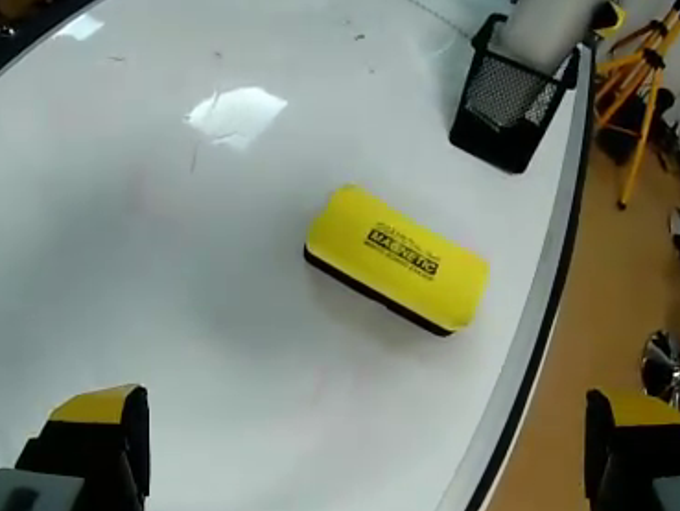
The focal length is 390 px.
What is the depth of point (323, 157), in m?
0.285
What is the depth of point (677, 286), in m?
1.365
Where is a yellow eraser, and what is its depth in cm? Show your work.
Location: (363, 244)
Edge pixels: (318, 216), (477, 306)
Span in pixels = sqrt((477 - 318)**2 + (306 - 216)**2) = 183 px
True span ~ 10.8 cm
Distance = focal length * true span / span in pixels = 390 * 10.8 / 183 = 23.0 cm
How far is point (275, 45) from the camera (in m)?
0.340
